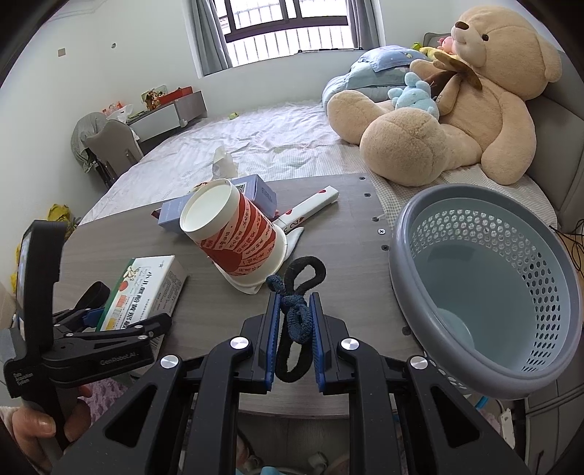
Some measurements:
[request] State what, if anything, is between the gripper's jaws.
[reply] A dark, looped, knotted strip of material is between the jaws.
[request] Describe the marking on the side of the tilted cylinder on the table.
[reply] Its side is red with rows of small white markings.
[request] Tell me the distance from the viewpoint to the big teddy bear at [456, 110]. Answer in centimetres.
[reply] About 50.6 cm
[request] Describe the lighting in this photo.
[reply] The room is brightly lit, with daylight coming through the window at the back.
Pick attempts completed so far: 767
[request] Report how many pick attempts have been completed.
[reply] 767 pick attempts
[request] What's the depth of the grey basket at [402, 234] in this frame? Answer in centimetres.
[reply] About 19.0 cm
